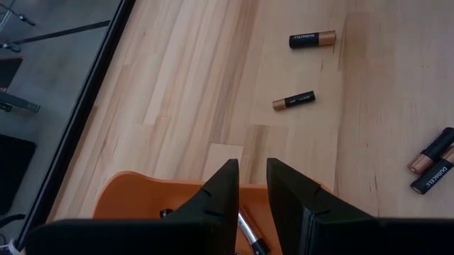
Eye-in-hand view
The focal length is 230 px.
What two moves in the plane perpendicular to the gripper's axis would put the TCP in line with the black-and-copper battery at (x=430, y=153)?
14.6cm to the right, 2.2cm down

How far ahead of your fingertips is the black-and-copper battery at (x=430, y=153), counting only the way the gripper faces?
6.2cm

